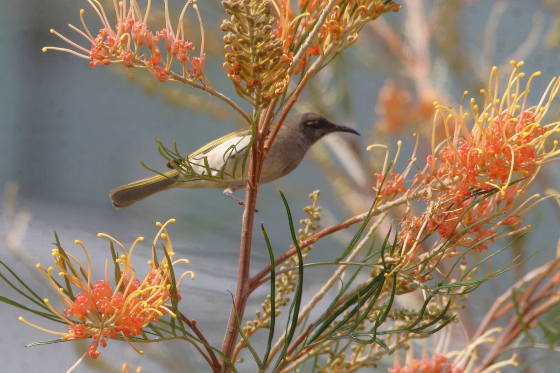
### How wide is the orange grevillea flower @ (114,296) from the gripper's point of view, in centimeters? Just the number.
9.0

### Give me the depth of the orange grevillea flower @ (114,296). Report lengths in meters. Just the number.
0.467

